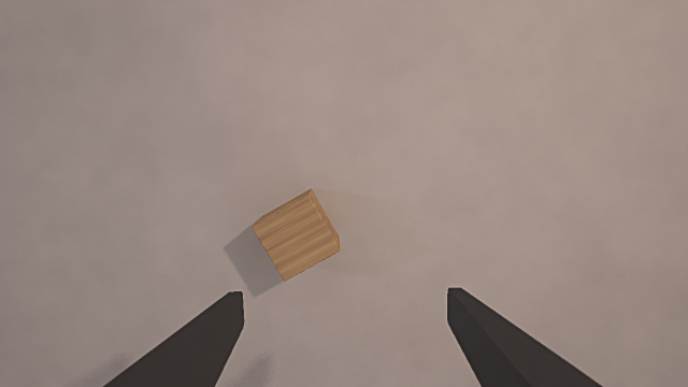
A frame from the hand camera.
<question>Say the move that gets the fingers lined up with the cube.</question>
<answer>27 mm left / 4 mm up</answer>
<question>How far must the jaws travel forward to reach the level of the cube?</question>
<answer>approximately 88 mm</answer>
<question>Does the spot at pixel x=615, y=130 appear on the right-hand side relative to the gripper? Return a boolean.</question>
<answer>true</answer>
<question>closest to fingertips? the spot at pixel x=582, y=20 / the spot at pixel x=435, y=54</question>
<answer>the spot at pixel x=435, y=54</answer>
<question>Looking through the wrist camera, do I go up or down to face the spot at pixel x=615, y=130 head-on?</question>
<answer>up</answer>
